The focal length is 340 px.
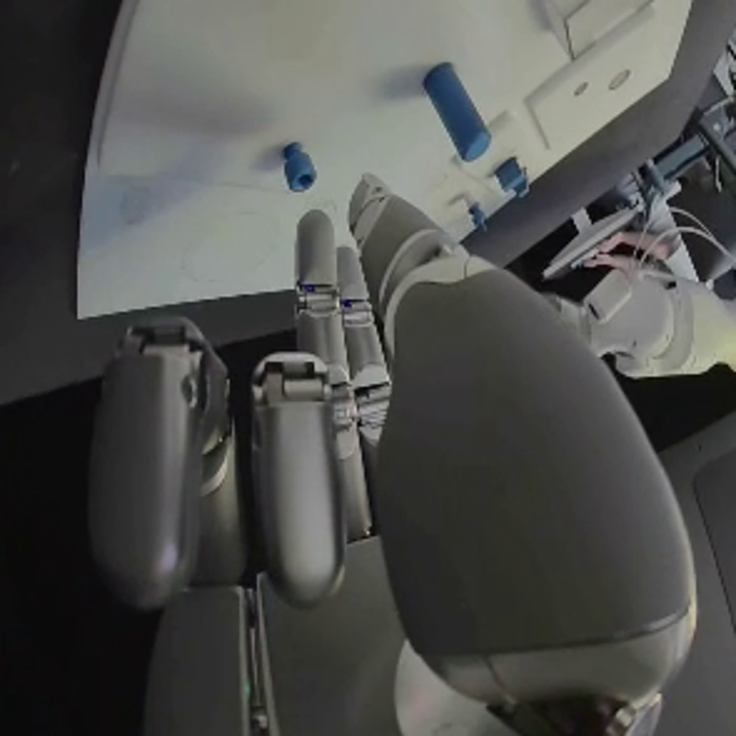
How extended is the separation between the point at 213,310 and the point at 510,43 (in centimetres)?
26.4

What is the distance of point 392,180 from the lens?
223 mm

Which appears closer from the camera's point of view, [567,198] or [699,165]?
[567,198]

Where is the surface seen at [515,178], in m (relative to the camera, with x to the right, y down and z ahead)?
(0.123, -0.130, 0.250)

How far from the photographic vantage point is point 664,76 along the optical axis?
205mm

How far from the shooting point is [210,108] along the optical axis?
0.107 m

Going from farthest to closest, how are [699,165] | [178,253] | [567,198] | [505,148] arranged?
[699,165], [567,198], [505,148], [178,253]

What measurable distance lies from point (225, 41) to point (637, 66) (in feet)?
1.010

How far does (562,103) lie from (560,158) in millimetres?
132

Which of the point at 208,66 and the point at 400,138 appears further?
the point at 400,138

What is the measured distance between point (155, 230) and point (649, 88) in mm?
447

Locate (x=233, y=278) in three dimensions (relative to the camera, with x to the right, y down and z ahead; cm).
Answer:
(-10.1, -5.1, 24.0)

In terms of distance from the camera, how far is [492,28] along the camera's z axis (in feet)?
0.409

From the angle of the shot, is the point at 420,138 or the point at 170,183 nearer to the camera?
the point at 170,183

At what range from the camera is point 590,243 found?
138.7 centimetres

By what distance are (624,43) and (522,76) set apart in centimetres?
9.0

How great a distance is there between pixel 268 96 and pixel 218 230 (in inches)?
3.34

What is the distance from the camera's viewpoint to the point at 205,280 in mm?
223

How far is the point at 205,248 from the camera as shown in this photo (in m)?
0.192

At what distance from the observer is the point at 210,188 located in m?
0.148

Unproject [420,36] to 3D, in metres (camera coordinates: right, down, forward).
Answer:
(0.019, -0.117, 0.118)

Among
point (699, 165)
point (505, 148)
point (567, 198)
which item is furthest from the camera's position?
point (699, 165)

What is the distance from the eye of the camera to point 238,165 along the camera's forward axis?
0.466ft
